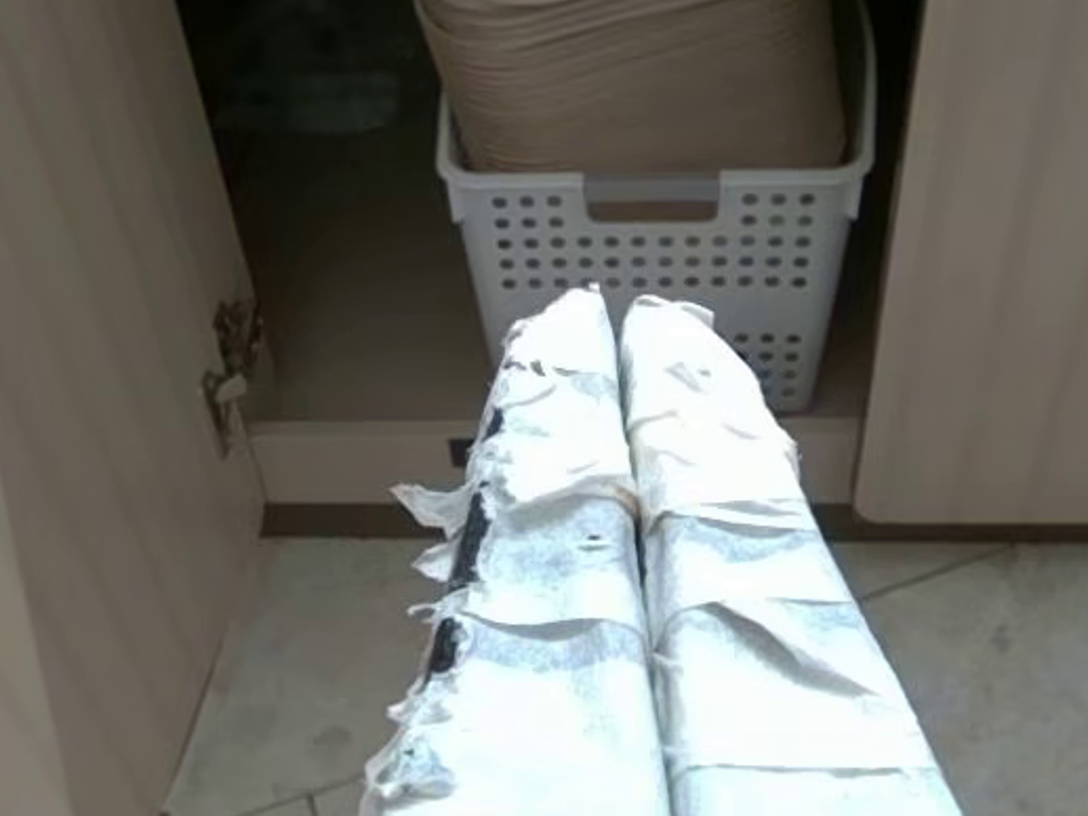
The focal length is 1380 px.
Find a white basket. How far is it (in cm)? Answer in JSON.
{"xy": [746, 257], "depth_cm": 83.4}
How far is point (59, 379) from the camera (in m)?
0.646
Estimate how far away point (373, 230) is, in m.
1.091
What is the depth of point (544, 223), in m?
0.827
